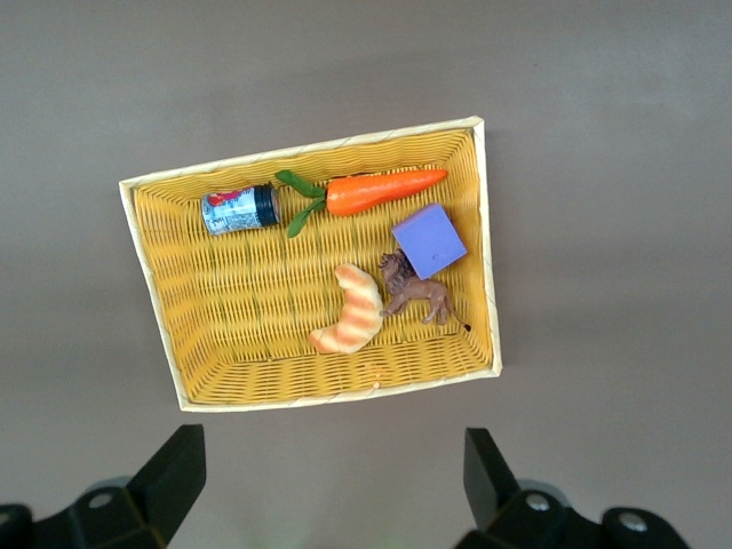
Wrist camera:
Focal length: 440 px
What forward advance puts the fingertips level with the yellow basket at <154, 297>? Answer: about 344 millimeters
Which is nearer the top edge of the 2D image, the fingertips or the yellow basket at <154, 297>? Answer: the yellow basket at <154, 297>
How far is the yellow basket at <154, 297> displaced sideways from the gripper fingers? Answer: 231 millimeters to the left
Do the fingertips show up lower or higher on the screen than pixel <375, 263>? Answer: lower
